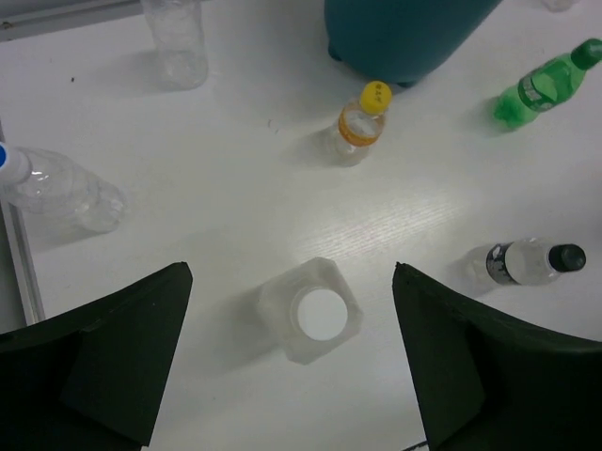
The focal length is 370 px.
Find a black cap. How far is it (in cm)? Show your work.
Position in the image: (567, 257)
Opposite edges: (567, 244), (567, 272)
Apparent span = 272 − 244 = 28 px
Physical span ≈ 2.8 cm
Distance = focal length × physical span / apparent span = 370 × 2.8 / 28 = 37.0 cm
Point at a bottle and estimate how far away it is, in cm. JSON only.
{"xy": [42, 182], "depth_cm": 32.2}
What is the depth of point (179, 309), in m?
0.138
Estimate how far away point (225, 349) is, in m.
0.473
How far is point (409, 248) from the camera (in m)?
0.522
